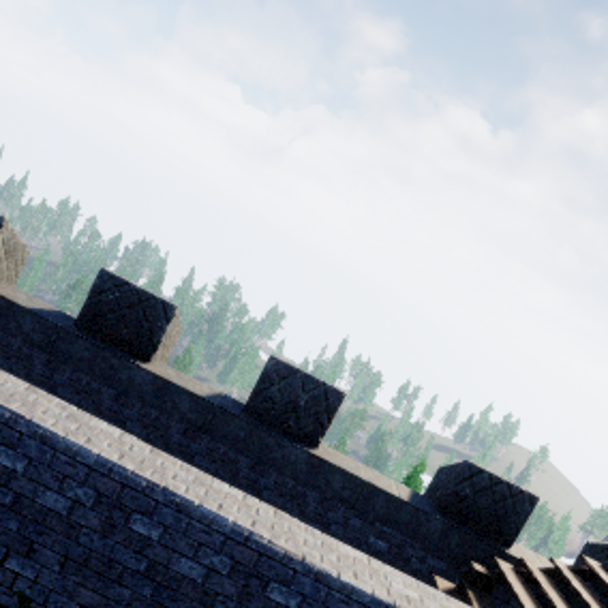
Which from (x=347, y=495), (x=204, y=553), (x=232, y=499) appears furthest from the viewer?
(x=347, y=495)

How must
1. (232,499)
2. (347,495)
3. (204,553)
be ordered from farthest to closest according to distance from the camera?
(347,495) → (232,499) → (204,553)

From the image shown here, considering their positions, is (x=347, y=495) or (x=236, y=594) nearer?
(x=236, y=594)

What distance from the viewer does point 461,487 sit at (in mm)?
10772

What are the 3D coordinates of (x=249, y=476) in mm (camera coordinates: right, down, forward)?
(-857, 2766, 10588)

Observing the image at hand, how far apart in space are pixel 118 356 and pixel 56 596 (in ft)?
14.7

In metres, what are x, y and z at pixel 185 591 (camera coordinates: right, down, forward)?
(-1.18, 2.89, 6.61)

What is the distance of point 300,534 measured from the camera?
714 cm

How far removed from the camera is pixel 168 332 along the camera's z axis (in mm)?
11047

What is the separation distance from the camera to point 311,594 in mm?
6561

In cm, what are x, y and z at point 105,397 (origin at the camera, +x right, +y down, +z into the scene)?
(-308, 151, 1063)

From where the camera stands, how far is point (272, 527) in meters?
6.94

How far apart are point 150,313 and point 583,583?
734 centimetres

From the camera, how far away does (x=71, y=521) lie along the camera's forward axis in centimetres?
662

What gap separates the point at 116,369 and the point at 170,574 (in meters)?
4.60

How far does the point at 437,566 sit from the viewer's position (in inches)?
416

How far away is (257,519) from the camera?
6.97 meters

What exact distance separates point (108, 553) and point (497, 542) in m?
6.72

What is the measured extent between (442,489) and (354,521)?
1661 mm

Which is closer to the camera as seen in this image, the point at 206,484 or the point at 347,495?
the point at 206,484

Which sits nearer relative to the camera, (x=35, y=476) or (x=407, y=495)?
(x=35, y=476)

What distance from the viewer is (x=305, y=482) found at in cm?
1056

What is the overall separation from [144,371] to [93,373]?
2.64 feet
